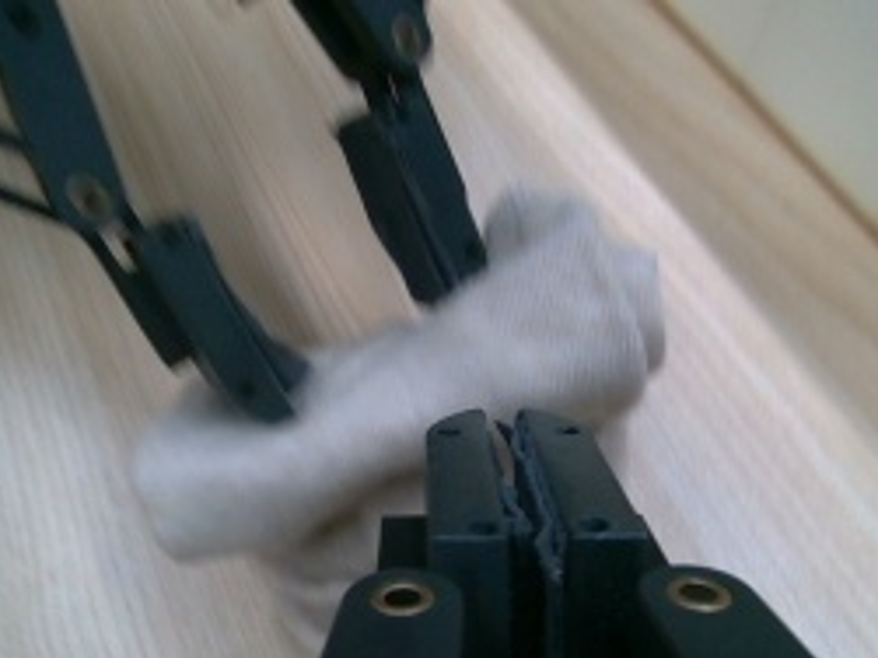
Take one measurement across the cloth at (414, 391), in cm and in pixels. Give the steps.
True size ≈ 7.4 cm
Opposite edges: (190, 559), (613, 243)
Apparent size = sqrt((613 - 190)^2 + (559 - 243)^2) = 528 px
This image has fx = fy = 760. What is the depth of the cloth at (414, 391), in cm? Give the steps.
Distance = focal length * true size / apparent size = 760 * 7.4 / 528 = 10.7 cm
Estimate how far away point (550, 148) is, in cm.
20.7
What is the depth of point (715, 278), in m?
0.190
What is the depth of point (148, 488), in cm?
10.8
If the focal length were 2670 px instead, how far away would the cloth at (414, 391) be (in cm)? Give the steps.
Distance = focal length * true size / apparent size = 2670 * 7.4 / 528 = 37.4 cm
